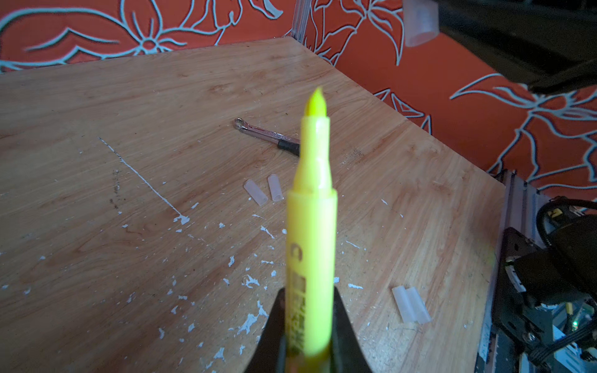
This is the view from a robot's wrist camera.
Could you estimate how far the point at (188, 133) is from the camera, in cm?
33.6 cm

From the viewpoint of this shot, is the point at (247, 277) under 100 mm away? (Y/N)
N

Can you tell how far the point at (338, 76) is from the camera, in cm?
59.5 cm

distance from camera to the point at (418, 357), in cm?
22.9 cm

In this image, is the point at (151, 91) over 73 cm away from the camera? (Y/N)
N

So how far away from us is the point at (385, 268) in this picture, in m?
0.282 m

